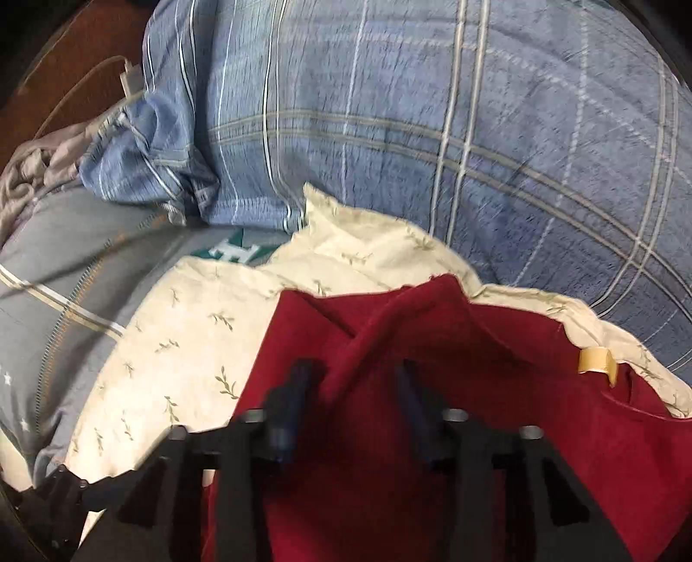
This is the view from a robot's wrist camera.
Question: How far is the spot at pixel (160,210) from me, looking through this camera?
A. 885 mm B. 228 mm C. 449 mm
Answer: B. 228 mm

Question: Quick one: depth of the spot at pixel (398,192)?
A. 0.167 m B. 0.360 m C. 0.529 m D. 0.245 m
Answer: A. 0.167 m

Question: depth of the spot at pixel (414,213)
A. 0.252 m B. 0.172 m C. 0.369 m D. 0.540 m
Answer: B. 0.172 m

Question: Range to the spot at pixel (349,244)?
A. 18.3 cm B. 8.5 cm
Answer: A. 18.3 cm

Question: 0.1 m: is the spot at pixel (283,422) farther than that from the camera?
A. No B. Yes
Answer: A. No

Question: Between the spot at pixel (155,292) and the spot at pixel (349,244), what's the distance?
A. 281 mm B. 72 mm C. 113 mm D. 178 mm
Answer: D. 178 mm

